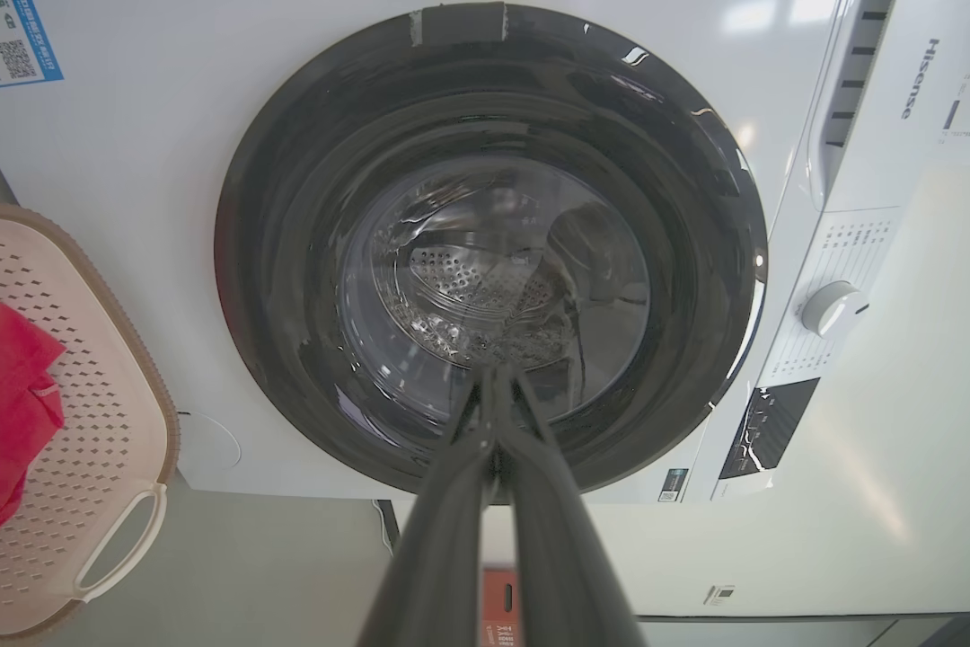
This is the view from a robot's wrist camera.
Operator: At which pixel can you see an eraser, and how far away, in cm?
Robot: There isn't an eraser in this view.
